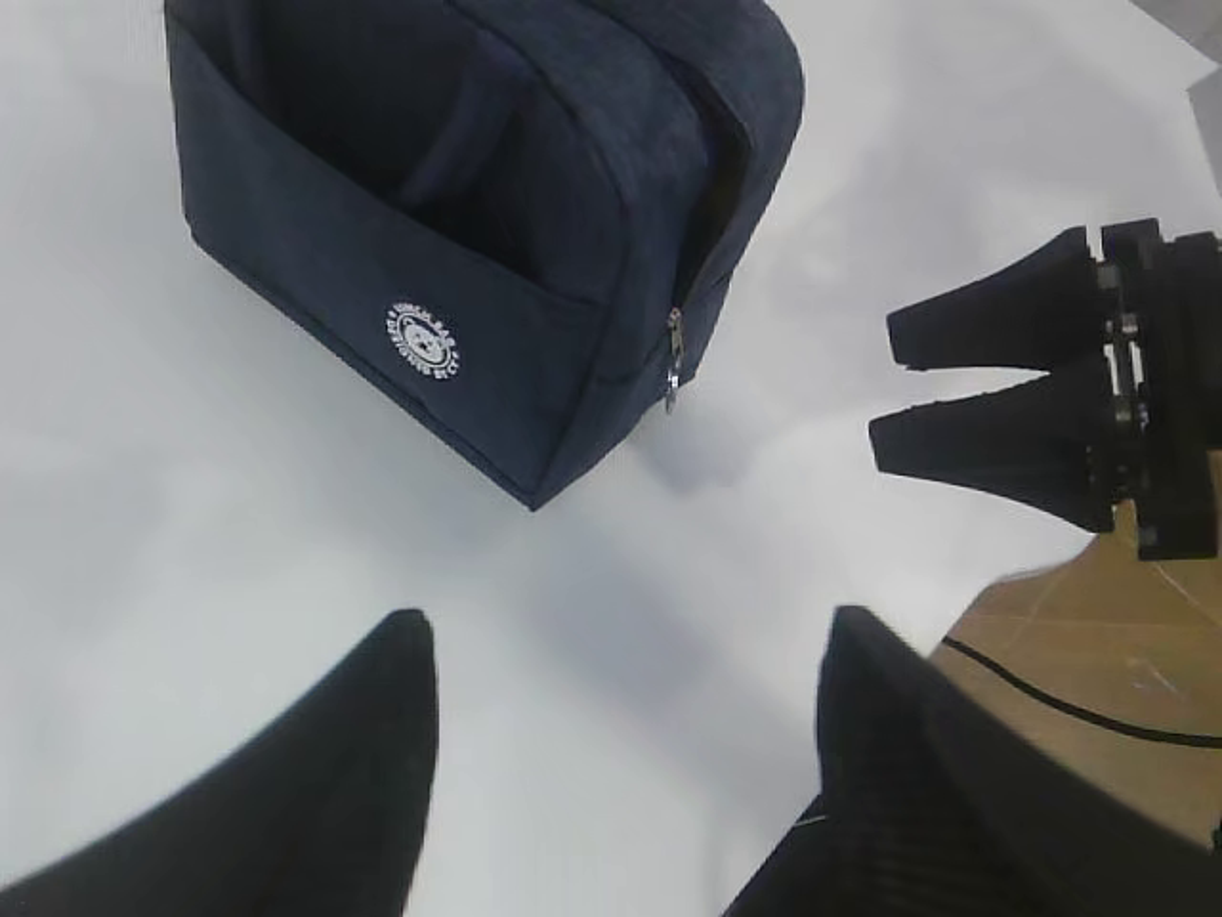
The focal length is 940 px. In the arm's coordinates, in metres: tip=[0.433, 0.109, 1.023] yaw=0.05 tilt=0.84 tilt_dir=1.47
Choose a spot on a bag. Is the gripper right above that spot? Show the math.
Bag: pixel (487, 213)
Going straight down, the gripper lands at: (504, 821)
Error right in the image: about -0.023 m
Error up in the image: about 0.172 m
Image right, in the arm's axes = (cos(yaw), sin(yaw)) = (cos(0.05), sin(0.05)) = (0.999, 0.050)
Image up, in the arm's axes = (-sin(yaw), cos(yaw)) = (-0.050, 0.999)
Move = error right * image right + error up * image up = -0.023 * (0.999, 0.050) + 0.172 * (-0.050, 0.999) = (-0.032, 0.171) m
New position = tip + move = (0.433, 0.109) + (-0.032, 0.171) = (0.401, 0.280) m
Length of the move = sqrt((-0.032)^2 + 0.171^2) = 0.174 m
Lined up (within 0.02 m)? 0.174 >= 0.02, so no
